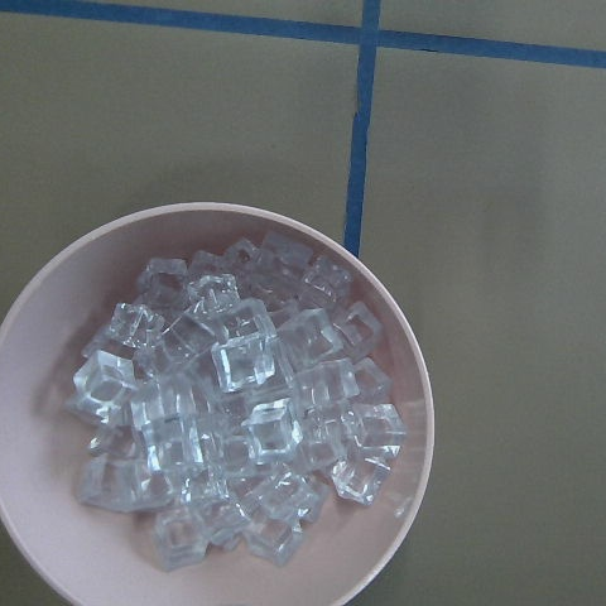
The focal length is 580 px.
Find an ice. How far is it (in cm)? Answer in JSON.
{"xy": [181, 543], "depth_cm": 30.5}
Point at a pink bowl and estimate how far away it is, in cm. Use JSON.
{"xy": [94, 556], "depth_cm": 28.7}
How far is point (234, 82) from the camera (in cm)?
34.6
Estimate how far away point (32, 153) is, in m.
0.344
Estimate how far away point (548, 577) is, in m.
0.369
